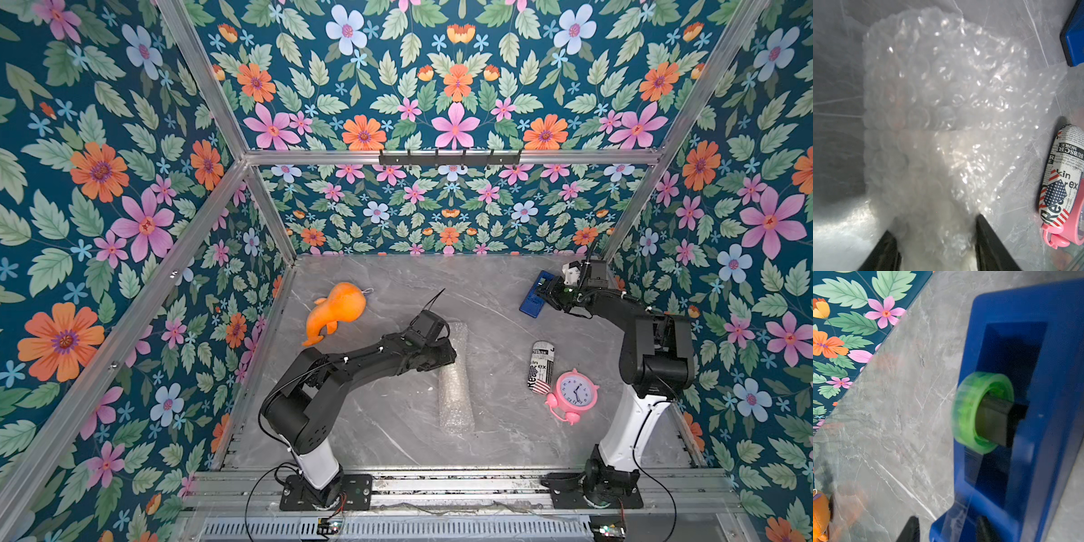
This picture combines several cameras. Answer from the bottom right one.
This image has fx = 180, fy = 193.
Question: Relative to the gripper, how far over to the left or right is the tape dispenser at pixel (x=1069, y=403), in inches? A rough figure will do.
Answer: Looks like 2 inches right.

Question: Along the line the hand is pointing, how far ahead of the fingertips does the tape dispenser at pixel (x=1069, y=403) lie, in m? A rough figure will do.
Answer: Approx. 0.01 meters.

